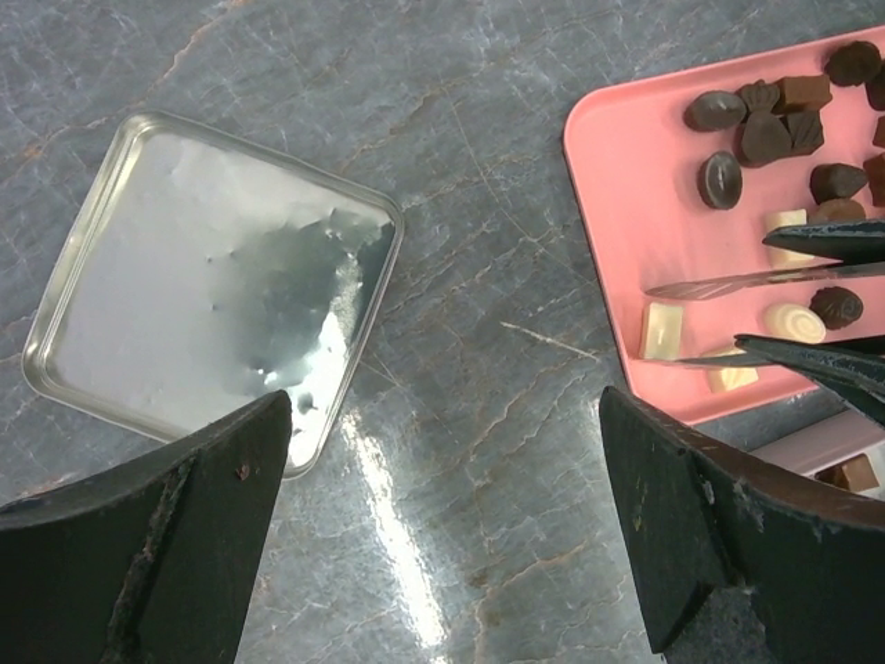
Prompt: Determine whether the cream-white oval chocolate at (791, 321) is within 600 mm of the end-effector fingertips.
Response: yes

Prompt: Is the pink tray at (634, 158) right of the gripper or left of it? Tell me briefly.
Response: right

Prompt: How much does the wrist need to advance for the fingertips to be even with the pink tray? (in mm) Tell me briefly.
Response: About 232 mm along the axis.

